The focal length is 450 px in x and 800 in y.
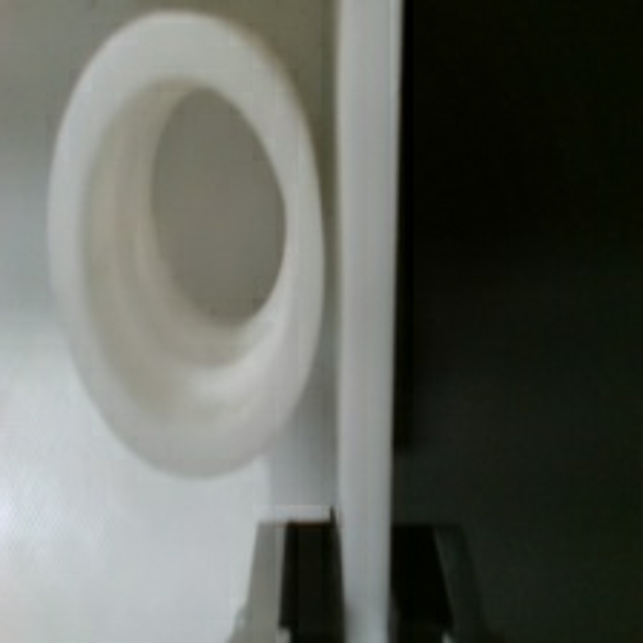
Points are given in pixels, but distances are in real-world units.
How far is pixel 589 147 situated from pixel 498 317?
0.081 ft

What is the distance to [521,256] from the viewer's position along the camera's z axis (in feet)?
0.301

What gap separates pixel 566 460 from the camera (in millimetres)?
101

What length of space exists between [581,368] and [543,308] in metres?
0.012

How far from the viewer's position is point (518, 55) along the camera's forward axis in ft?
0.277

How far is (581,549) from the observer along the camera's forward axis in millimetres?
106

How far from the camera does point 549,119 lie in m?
0.087

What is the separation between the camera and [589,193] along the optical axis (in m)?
0.090

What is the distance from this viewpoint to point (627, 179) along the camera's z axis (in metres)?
0.089

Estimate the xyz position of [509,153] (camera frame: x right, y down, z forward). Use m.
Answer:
(0.035, -0.018, 0.088)

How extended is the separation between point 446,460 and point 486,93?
0.044 m

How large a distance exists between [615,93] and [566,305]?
0.080ft

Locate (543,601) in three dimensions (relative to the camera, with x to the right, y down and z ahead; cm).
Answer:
(5.2, 3.8, 10.8)

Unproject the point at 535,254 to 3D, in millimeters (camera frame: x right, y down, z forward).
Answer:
(42, -7, 92)

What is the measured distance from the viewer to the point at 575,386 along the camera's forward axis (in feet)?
0.321

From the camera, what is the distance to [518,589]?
4.23 inches
